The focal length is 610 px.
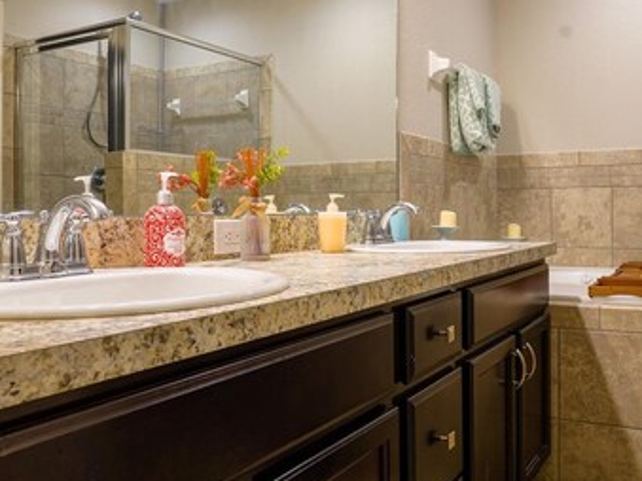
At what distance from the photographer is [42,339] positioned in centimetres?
57

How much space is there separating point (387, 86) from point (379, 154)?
247 mm

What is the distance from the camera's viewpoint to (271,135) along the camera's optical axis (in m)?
1.64

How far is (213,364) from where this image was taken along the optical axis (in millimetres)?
709

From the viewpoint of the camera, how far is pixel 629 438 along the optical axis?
195 centimetres

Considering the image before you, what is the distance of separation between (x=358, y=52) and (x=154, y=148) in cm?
91

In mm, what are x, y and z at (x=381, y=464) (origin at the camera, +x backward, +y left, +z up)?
(-1018, -103, -366)

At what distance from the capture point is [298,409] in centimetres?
82

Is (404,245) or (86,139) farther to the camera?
(404,245)

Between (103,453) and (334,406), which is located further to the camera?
(334,406)

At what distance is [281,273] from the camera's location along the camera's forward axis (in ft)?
3.78

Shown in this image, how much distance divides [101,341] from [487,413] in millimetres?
1133

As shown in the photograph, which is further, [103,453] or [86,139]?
[86,139]

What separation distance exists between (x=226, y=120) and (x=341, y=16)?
2.14 feet

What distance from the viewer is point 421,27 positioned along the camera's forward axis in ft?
7.78

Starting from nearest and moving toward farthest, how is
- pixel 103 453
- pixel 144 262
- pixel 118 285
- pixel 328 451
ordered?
pixel 103 453 < pixel 328 451 < pixel 118 285 < pixel 144 262

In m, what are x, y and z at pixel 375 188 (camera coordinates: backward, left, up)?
(-2.06, -0.19, 0.18)

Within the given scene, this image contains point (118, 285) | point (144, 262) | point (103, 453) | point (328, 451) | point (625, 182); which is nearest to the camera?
point (103, 453)

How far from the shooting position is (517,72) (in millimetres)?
3147

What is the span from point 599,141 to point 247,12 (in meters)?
2.10

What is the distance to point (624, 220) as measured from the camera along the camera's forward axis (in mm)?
2839

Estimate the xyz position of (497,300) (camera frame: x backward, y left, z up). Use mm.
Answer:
(-1492, -442, -150)

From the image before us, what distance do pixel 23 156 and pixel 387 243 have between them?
3.56 ft
